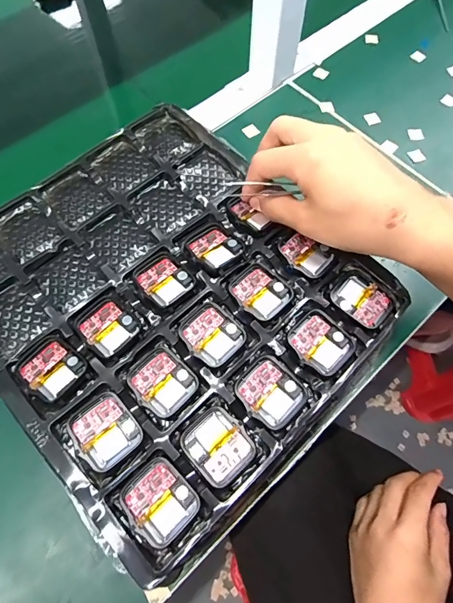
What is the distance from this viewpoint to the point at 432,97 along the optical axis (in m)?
0.47

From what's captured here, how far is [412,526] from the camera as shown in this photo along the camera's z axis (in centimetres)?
33.8

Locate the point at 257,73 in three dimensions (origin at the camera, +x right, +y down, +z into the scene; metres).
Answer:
(0.036, -0.265, 0.445)

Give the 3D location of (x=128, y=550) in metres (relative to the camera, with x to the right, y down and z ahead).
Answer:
(-0.055, 0.141, 0.220)

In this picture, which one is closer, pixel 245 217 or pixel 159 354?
pixel 159 354

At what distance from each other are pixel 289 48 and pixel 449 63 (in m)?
0.23

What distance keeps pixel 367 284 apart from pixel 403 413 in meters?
0.85

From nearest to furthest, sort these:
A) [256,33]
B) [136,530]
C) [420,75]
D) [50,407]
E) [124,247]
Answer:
[136,530], [50,407], [124,247], [256,33], [420,75]

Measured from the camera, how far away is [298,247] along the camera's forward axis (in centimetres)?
30.4

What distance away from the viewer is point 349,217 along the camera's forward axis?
0.26 m

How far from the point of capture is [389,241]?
0.839 feet

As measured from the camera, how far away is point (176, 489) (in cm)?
23.6

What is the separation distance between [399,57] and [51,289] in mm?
512

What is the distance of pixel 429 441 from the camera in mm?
981

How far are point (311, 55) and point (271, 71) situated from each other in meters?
0.29

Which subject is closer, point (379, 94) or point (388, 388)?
point (379, 94)

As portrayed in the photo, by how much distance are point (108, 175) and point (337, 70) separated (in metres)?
0.33

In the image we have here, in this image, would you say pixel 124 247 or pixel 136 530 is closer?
pixel 136 530

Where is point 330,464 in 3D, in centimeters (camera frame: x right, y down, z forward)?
(11.2, 17.6, 41.6)

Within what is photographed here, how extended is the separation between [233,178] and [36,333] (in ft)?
0.68

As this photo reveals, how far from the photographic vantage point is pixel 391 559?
33.2 cm

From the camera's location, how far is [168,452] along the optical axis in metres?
0.24

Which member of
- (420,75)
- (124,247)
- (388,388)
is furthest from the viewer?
(388,388)
